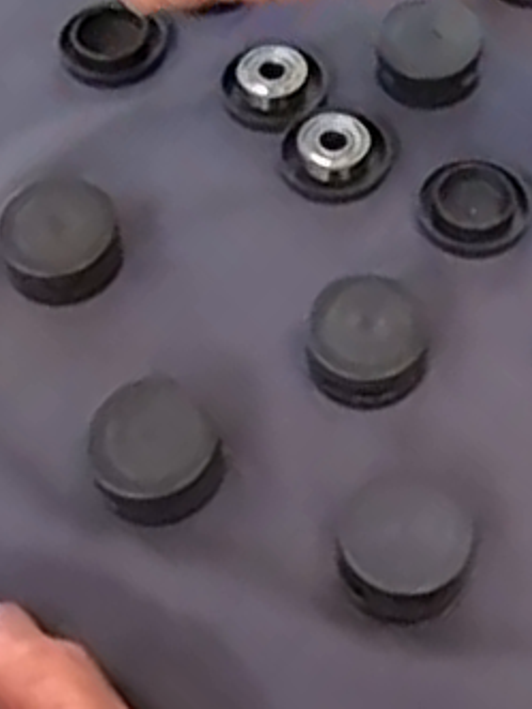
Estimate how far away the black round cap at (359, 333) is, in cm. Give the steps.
Opposite edges: (366, 274), (366, 409)
Real size ≈ 3.7 cm
Apparent size = 409 - 274 = 135 px
Focal length ≈ 1430 px
Distance from the camera = focal length × real size / apparent size = 1430 × 3.7 / 135 = 39.2 cm
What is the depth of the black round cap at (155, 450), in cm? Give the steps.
Opposite edges: (155, 375), (155, 526)
Real size ≈ 3.8 cm
Apparent size = 526 - 375 = 151 px
Distance from the camera = focal length × real size / apparent size = 1430 × 3.8 / 151 = 36.0 cm
